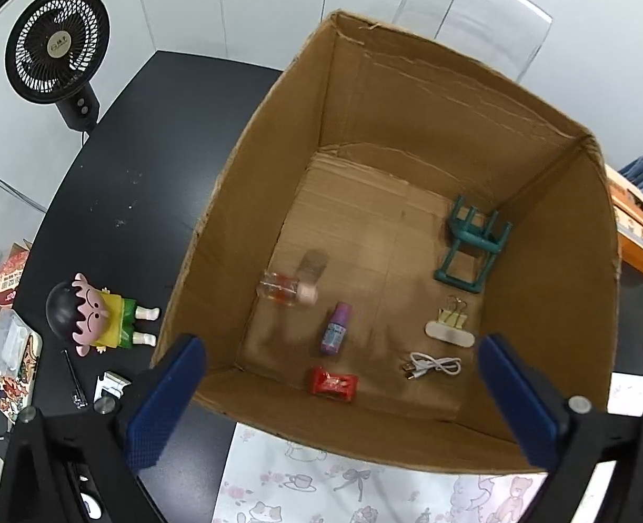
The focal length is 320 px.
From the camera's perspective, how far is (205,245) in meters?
0.162

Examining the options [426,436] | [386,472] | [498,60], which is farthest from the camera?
[498,60]

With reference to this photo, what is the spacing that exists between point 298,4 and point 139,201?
3.384 ft

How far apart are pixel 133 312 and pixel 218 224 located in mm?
240

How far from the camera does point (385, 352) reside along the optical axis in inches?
13.71

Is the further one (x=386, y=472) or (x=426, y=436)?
(x=386, y=472)

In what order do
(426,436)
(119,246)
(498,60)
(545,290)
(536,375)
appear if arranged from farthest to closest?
(498,60), (119,246), (545,290), (426,436), (536,375)

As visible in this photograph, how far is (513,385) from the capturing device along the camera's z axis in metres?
0.081

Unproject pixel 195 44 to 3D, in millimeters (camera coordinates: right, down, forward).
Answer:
(-613, -997, 1181)

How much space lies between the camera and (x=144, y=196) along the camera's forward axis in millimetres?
387

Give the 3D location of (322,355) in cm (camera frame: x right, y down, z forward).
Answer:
(0.0, 10.2, 34.1)

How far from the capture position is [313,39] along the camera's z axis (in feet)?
0.650

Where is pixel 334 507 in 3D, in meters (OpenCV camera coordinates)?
(0.010, 0.295, 0.304)

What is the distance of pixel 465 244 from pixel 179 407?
0.380m

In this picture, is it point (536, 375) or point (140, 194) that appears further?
point (140, 194)

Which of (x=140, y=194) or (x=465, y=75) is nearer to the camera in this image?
(x=465, y=75)

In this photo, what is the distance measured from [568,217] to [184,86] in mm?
566

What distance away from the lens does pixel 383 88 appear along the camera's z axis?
286mm

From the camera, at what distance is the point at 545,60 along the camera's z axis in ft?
2.642

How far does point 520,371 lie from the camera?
3.20 inches

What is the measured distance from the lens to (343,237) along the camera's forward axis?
380 millimetres

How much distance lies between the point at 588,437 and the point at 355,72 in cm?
32.2

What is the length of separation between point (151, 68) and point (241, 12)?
2.760ft
